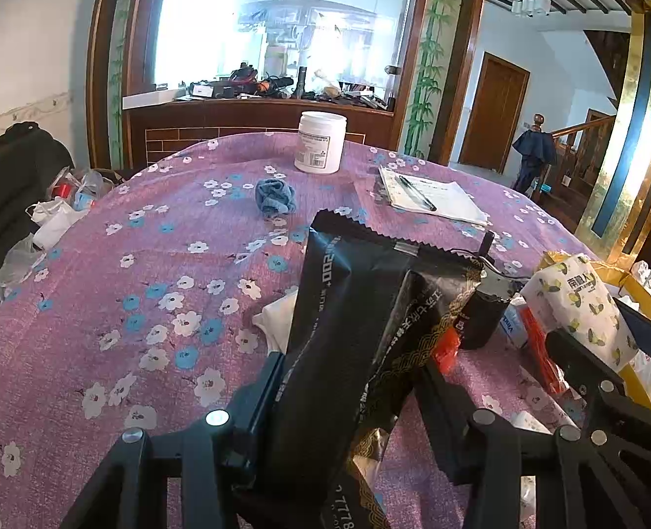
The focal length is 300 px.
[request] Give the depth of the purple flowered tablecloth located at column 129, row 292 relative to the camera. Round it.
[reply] 23 cm
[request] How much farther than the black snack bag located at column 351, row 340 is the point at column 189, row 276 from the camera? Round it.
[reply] 17 cm
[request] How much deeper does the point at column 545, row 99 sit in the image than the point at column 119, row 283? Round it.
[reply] 333 cm
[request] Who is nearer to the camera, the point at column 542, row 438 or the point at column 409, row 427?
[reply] the point at column 542, row 438
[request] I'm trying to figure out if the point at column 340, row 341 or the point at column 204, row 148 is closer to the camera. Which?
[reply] the point at column 340, row 341
